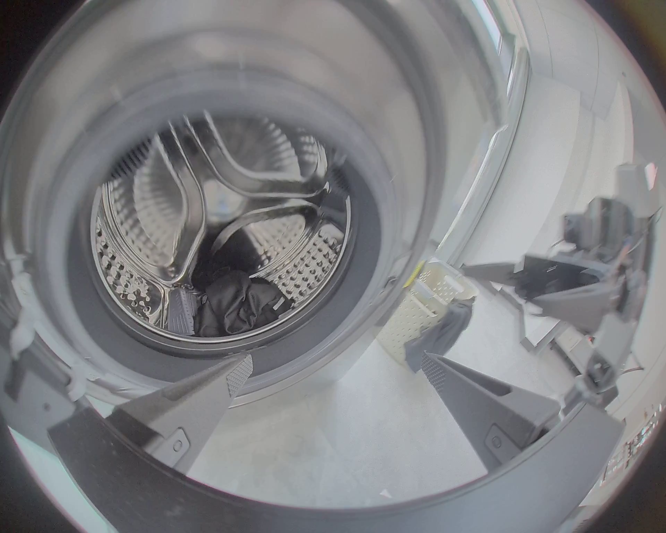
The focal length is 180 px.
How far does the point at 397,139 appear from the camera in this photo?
0.110 metres

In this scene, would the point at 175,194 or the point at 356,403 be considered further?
the point at 356,403

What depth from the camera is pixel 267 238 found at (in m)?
0.438

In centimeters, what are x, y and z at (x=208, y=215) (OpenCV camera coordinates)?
(-24.2, -9.8, 30.1)

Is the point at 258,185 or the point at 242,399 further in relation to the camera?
the point at 258,185

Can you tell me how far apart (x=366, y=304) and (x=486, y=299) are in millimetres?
2114

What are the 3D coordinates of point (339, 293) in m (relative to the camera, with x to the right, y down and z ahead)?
(0.010, 0.040, 0.261)

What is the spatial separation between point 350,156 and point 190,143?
0.302 metres

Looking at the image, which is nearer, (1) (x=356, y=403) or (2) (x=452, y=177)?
(2) (x=452, y=177)

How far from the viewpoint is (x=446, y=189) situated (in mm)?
175

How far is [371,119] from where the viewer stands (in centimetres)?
9.1

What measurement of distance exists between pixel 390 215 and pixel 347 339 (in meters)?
0.240

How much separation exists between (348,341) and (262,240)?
1.014 feet

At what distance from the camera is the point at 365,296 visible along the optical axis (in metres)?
0.234

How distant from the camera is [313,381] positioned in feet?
1.183

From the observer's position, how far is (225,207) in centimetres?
31.2

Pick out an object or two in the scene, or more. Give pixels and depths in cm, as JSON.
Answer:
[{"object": "cream perforated plastic laundry basket", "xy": [423, 305], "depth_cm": 54.4}, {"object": "dark garment", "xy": [440, 336], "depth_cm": 48.4}]

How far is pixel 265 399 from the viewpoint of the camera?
278 millimetres
